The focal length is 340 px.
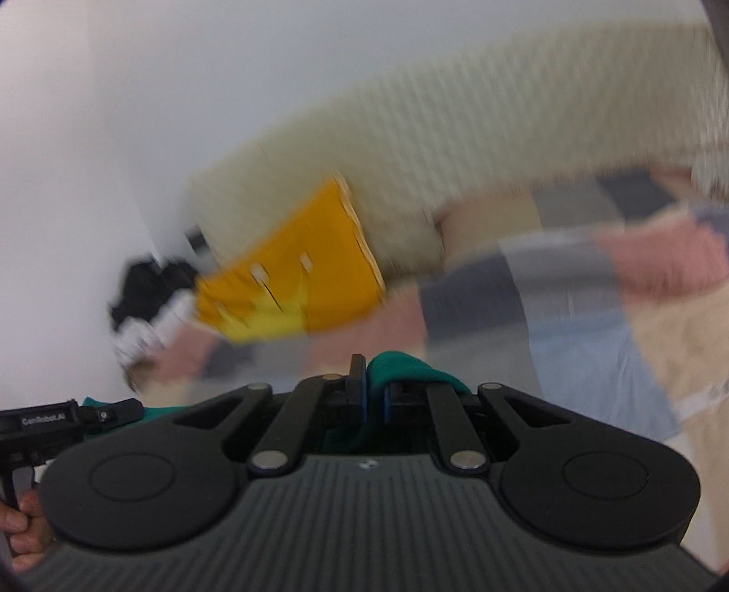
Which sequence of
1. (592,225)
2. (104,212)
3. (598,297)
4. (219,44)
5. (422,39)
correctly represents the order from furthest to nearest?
1. (104,212)
2. (219,44)
3. (422,39)
4. (592,225)
5. (598,297)

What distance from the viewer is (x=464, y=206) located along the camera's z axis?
689mm

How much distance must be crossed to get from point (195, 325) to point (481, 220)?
0.743 meters

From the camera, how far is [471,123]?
2.277 feet

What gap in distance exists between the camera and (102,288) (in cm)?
107.4

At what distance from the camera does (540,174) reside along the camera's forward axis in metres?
0.681

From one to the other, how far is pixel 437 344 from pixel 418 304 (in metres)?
0.082

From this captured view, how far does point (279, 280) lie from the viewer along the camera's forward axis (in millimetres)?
791

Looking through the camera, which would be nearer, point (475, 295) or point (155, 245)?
point (475, 295)

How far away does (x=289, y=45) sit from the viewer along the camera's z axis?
0.769 m

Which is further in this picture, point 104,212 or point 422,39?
point 104,212

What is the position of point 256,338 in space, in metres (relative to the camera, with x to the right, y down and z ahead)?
(-0.257, 0.126, 0.722)

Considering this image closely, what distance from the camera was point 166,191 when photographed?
1.123 meters

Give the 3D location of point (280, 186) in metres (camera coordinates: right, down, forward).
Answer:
(-0.248, -0.266, 0.886)

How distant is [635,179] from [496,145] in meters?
0.337

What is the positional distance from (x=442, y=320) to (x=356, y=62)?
2.287 ft

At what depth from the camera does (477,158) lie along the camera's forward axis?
2.357 feet

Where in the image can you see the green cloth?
(157, 411)
